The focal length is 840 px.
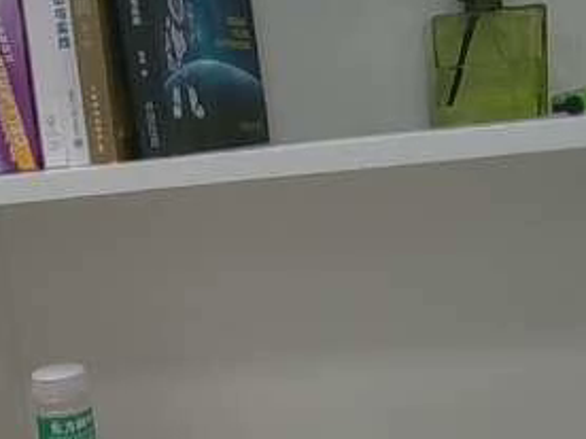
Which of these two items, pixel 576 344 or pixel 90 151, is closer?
pixel 90 151

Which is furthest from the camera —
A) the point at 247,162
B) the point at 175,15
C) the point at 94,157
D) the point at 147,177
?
the point at 175,15

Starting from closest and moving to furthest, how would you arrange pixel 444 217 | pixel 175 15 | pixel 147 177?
1. pixel 147 177
2. pixel 175 15
3. pixel 444 217

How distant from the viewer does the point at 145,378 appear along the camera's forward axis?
76.6 cm

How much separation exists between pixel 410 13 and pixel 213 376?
36.1 cm

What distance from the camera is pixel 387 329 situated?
766 millimetres

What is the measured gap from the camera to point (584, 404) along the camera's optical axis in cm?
77.7

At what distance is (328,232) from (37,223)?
0.264 metres

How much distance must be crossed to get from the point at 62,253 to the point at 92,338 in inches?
3.31

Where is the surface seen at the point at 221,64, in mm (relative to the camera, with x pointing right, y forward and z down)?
(-56, 655, -118)

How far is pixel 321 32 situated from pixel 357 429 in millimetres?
357

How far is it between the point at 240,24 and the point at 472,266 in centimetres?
29.0

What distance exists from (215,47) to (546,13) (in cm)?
28.6

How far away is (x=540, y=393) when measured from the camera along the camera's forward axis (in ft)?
2.540

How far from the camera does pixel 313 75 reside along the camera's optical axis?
0.738 metres

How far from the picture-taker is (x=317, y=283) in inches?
29.92

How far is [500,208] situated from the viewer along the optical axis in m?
0.756

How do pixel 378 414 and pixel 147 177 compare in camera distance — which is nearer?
pixel 147 177

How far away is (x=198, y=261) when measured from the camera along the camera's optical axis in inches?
29.79

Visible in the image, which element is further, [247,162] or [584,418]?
[584,418]

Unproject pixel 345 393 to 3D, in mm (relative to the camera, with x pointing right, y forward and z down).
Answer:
(47, 771, 161)

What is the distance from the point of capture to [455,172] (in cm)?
69.8

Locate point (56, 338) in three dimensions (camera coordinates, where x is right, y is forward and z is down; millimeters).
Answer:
(-222, 761, 111)
